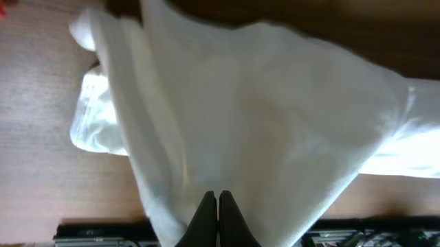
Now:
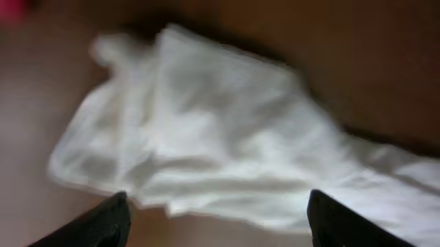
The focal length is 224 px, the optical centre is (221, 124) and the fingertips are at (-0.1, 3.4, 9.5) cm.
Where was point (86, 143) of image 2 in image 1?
[98, 114]
